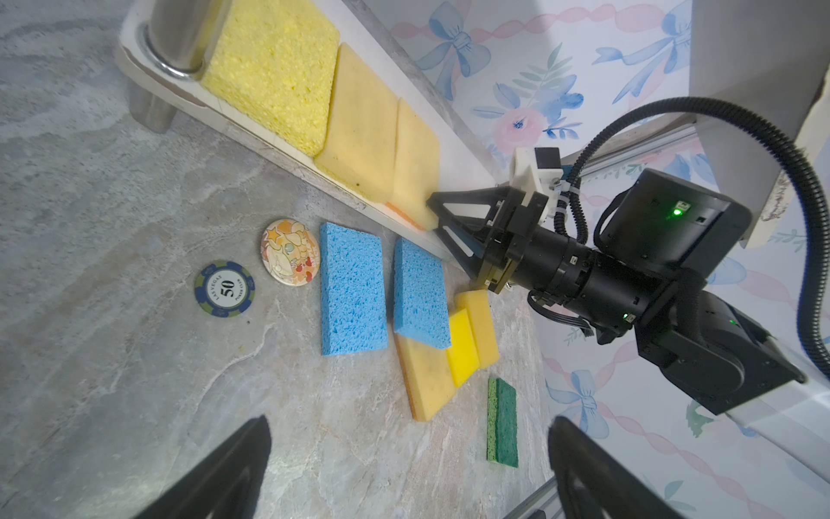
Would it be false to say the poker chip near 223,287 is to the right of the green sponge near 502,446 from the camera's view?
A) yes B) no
A
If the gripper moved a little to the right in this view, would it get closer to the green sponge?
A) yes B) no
A
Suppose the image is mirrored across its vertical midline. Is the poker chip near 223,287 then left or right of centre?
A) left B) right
B
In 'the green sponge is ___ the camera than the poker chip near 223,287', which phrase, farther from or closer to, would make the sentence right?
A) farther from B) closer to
A
